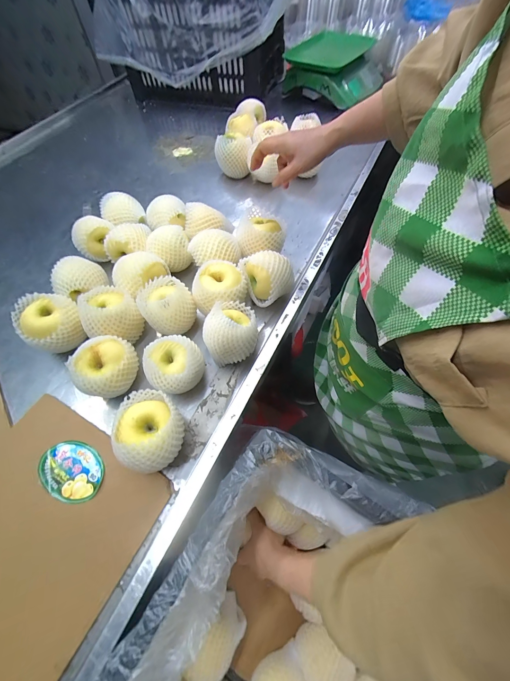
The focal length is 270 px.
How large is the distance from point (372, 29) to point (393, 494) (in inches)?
57.72

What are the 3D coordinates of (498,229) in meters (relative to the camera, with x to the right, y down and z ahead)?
(0.129, -0.058, 0.145)

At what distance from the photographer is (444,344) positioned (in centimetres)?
17.6

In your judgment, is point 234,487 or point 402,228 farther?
point 234,487

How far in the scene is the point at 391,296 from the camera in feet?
0.722

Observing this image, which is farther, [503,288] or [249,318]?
[249,318]

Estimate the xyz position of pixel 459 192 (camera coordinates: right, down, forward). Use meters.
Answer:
(0.127, -0.092, 0.170)

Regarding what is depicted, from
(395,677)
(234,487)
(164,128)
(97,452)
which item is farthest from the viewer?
(164,128)

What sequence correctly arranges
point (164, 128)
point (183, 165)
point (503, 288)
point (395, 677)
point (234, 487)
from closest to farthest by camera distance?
point (503, 288)
point (395, 677)
point (234, 487)
point (183, 165)
point (164, 128)

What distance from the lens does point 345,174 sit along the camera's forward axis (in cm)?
68.2

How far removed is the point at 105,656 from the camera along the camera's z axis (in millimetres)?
276

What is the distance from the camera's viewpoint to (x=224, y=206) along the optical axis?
27.03 inches

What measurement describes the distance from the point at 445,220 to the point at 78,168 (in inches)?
37.59

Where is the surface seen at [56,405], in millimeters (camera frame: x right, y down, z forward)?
(-317, 105, 430)

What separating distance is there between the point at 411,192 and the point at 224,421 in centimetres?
33.6

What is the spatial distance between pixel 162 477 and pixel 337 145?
1.799 feet

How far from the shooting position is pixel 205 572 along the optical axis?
0.298m

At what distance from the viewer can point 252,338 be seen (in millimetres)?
417

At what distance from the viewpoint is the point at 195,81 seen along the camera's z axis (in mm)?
846

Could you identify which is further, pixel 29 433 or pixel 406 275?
pixel 29 433

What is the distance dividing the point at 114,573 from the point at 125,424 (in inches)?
7.01

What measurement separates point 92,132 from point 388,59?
978mm

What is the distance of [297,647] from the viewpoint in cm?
40.7
